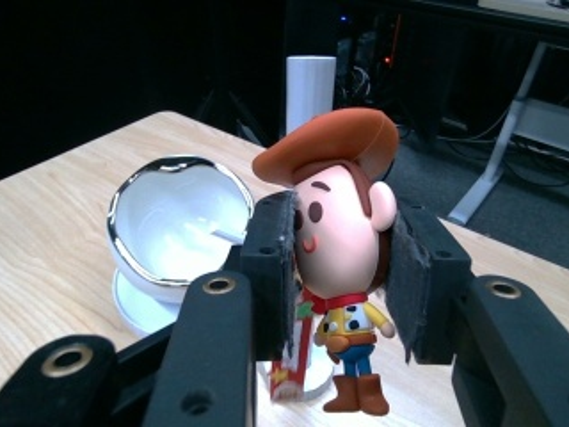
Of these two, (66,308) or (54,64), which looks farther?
(54,64)

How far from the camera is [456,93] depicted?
1890mm

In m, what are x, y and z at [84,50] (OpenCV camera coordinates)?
(-0.576, -0.471, 1.145)

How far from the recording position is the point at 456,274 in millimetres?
72

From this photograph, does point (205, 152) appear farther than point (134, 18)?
No

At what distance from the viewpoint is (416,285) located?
77mm

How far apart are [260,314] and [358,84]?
1.889 metres

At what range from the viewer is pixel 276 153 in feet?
0.340

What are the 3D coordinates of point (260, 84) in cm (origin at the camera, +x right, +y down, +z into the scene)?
(-10.4, -57.1, 171.8)

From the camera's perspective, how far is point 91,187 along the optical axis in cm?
53.3

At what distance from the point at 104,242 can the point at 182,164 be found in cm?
17.9

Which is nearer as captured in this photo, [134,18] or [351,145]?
[351,145]

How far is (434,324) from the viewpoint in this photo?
0.249ft

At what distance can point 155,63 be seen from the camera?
4.510ft

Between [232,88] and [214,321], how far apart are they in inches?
64.05

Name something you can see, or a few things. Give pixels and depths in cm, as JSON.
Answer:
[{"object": "small cowboy figurine", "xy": [344, 267], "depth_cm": 9.1}]

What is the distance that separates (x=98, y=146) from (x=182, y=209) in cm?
30.6

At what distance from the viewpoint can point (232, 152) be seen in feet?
1.967
